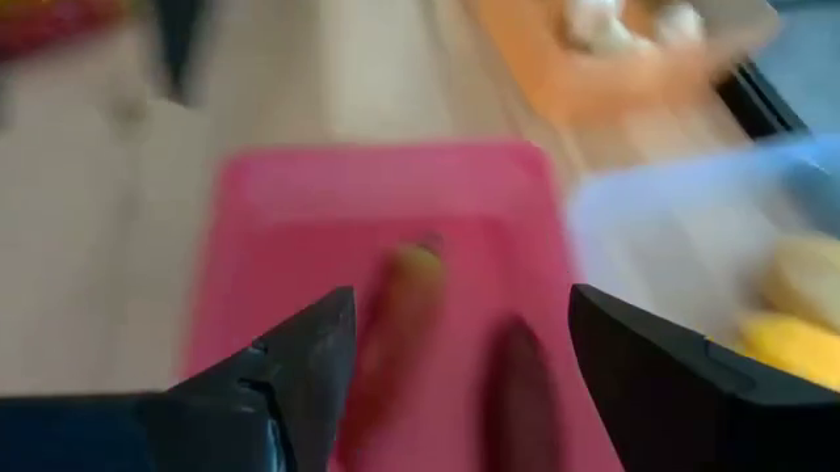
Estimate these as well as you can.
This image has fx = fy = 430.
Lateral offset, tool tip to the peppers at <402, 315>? left: 2.0 centimeters
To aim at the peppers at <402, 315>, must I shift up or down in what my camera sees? down
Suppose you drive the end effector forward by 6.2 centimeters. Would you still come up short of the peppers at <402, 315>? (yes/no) yes
